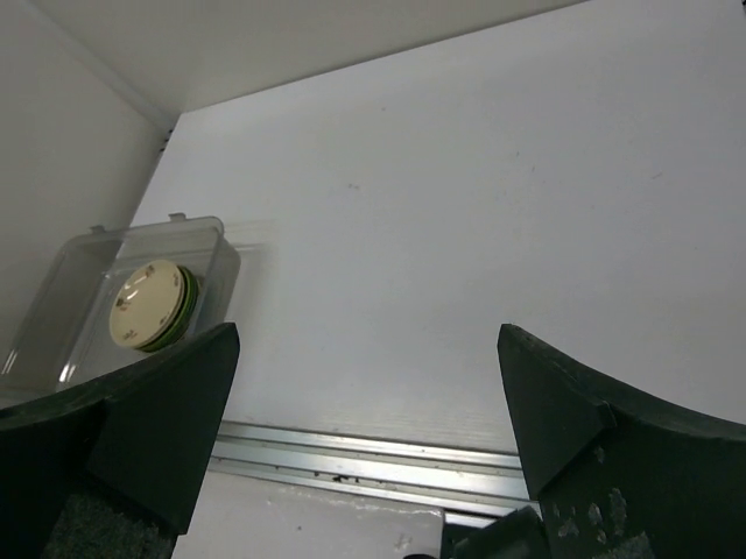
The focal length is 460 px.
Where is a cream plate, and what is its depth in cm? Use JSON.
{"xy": [148, 299], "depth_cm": 74.8}
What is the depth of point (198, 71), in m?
0.980
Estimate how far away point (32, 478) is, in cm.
6.4
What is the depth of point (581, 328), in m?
0.505
